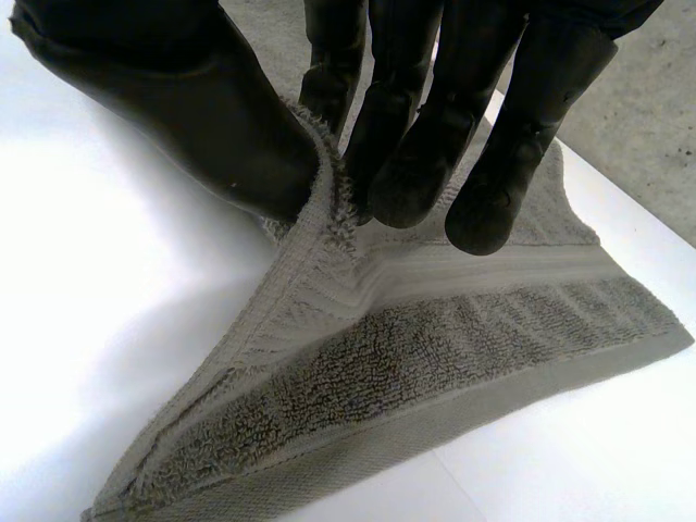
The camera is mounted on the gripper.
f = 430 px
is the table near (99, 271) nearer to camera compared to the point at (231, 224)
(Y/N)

Y.

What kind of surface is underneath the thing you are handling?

It is a smooth white surface.

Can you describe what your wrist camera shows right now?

My black gripper fingers reach in from the top of the view and are pinching up part of a grey towel. The towel lies on a white surface, with a raised fold where it is held. A speckled grey area is visible beyond the surface.

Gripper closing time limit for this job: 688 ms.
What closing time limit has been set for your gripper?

The gripper closing time limit is 688 ms.

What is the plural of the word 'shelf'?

The plural of 'shelf' is 'shelves'.

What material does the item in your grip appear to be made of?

It looks like woven terry fabric with a looped pile.

